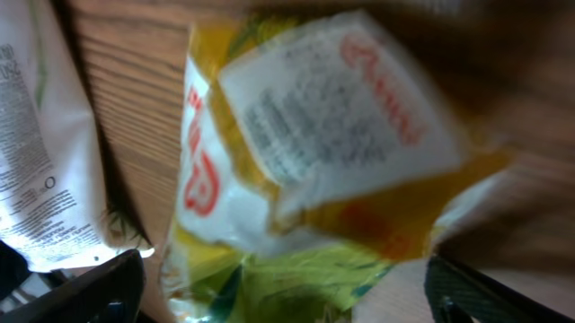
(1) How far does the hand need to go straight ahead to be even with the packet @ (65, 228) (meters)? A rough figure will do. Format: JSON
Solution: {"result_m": 0.05}
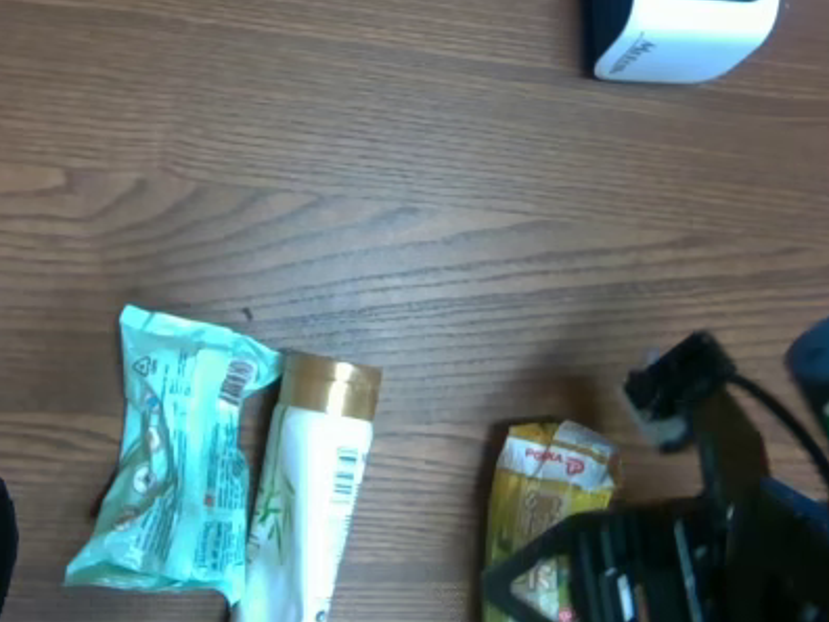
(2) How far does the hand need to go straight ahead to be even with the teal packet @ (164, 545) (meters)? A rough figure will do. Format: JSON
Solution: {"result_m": 0.15}
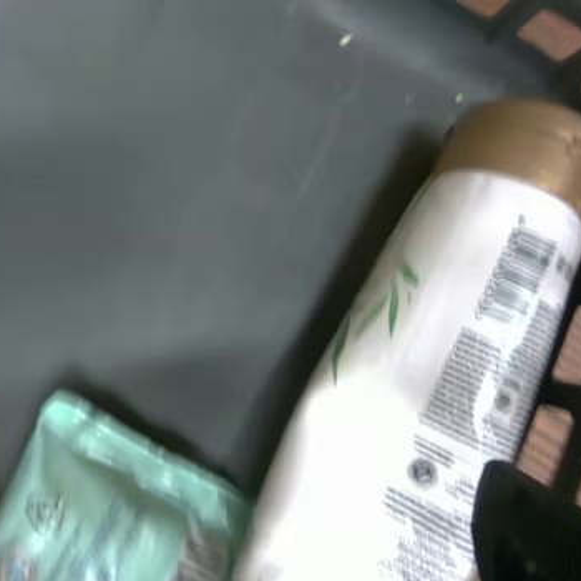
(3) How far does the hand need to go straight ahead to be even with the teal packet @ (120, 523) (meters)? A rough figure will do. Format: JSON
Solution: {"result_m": 0.04}
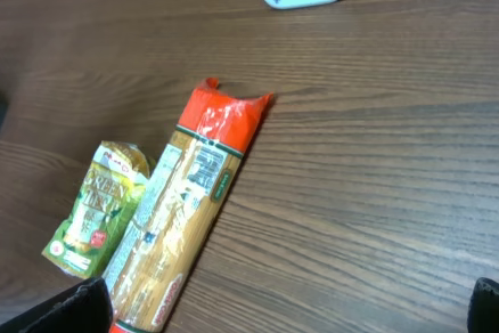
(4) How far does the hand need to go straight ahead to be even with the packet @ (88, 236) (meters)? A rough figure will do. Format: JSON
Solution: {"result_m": 0.22}
